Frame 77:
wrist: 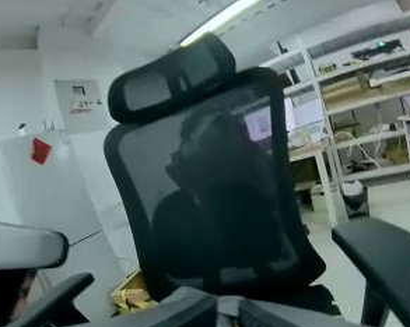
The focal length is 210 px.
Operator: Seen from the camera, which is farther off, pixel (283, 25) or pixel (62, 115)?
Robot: Pixel (283, 25) is the farther one.
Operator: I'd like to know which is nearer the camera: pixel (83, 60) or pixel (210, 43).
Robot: Looks like pixel (210, 43).
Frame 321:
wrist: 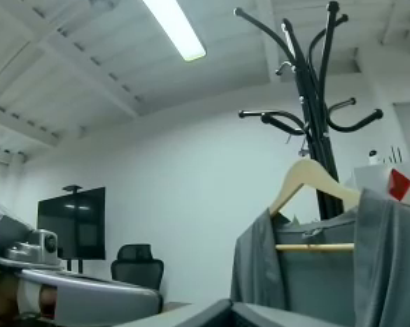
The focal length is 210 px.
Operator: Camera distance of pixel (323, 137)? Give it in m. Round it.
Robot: Looks like 0.4 meters.
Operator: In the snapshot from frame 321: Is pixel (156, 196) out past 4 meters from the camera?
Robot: nope
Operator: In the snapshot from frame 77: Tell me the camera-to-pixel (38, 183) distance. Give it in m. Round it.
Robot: That's 1.3 meters.
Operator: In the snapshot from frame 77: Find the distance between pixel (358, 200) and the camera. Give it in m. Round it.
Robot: 1.4 meters.
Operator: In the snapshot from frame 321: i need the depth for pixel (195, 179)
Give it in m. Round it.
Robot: It's about 2.0 meters away.
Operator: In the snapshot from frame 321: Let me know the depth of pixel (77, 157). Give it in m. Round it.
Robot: About 2.9 meters.
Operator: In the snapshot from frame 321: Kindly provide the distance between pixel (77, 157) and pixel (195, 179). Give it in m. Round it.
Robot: Somewhere around 2.0 meters.
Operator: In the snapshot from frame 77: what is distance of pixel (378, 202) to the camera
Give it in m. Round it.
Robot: It's 1.6 meters away.
